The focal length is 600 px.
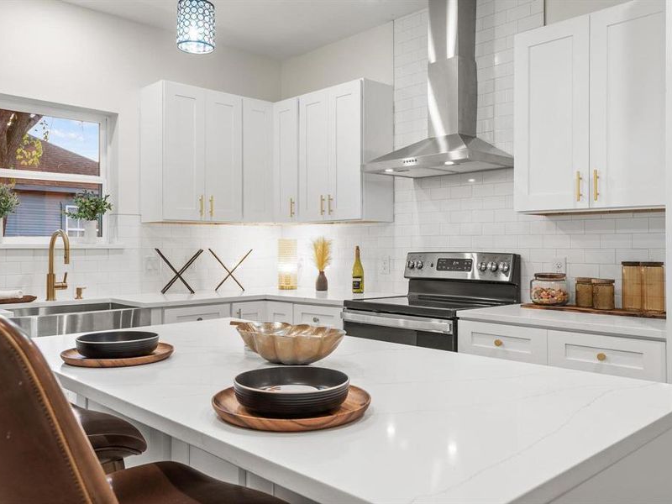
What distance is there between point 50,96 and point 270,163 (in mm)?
1717

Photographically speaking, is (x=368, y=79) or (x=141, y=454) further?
(x=368, y=79)

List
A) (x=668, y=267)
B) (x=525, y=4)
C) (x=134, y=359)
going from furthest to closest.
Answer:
1. (x=525, y=4)
2. (x=668, y=267)
3. (x=134, y=359)

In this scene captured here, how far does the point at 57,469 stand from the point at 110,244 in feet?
12.7

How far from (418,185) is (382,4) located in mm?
1331

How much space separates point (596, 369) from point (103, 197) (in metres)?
3.41

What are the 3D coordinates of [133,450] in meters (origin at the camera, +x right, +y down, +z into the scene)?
(-0.55, 0.54, 1.63)

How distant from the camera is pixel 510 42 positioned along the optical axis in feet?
12.8

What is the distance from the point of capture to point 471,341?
3.21 m

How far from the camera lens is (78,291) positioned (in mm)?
4102

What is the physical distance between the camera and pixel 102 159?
4.51 meters

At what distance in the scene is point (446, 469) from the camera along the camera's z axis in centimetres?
90

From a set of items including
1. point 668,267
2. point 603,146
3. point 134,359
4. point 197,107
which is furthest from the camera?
point 197,107

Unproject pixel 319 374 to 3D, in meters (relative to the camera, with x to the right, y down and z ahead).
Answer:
(-0.04, 0.27, 1.33)

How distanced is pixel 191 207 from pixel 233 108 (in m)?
0.88

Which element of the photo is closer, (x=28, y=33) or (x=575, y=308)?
(x=575, y=308)

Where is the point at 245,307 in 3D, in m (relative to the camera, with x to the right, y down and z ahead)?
(-0.67, 0.41, 4.42)

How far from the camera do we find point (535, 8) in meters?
3.75

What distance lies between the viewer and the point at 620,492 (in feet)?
3.61

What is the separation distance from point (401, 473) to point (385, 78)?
4.18 metres

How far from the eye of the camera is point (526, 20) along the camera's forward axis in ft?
12.5

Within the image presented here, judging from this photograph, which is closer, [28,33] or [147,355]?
[147,355]

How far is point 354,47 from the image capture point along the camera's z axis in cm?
496
